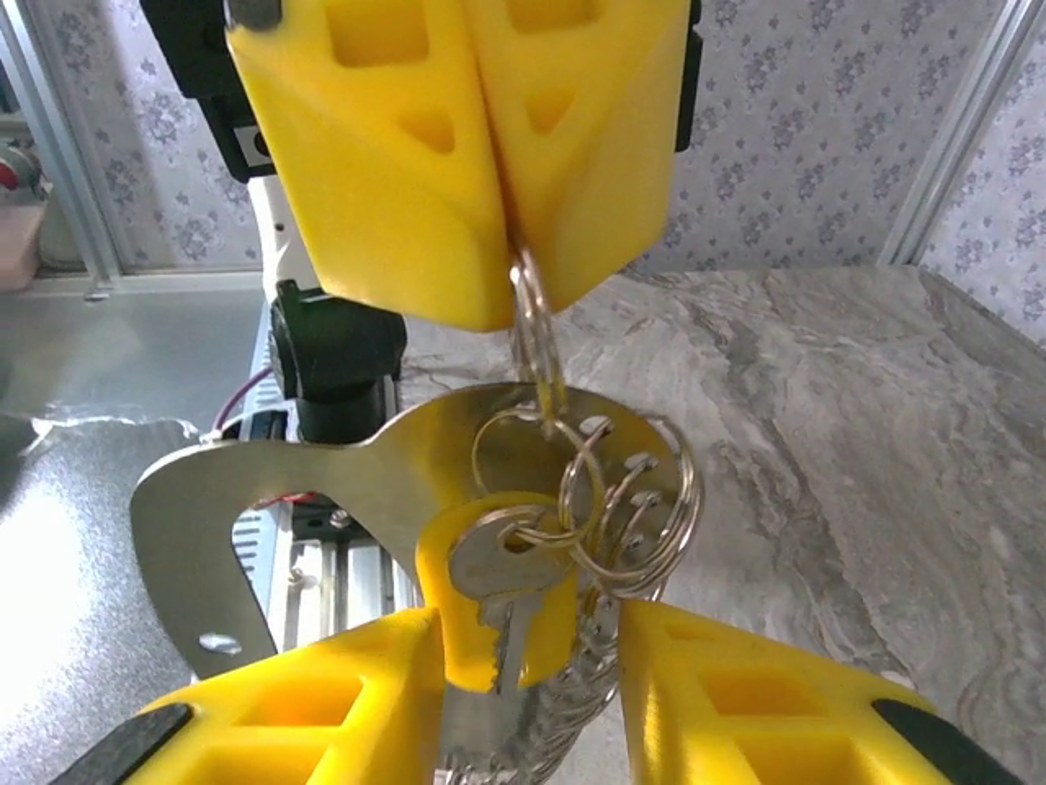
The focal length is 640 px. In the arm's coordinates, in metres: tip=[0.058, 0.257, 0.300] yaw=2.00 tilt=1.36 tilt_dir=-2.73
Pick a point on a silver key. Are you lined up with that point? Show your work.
Silver key: pixel (507, 581)
Where the gripper would land, going straight down: (532, 635)
Offset right in the image ≈ -0.004 m
Offset up in the image ≈ 0.011 m
Image right, in the arm's axes = (cos(yaw), sin(yaw)) = (cos(2.00), sin(2.00)) = (-0.416, 0.909)
Image up, in the arm's axes = (-sin(yaw), cos(yaw)) = (-0.909, -0.416)
Move = offset right · image right + offset up · image up = -0.004 · (-0.416, 0.909) + 0.011 · (-0.909, -0.416) = (-0.008, -0.008) m
New position = tip + move = (0.058, 0.257) + (-0.008, -0.008) = (0.050, 0.249) m
Distance to move = √((-0.008)² + (-0.008)²) = 0.011 m
Lined up (within 0.02 m)? 0.011 < 0.02, so yes
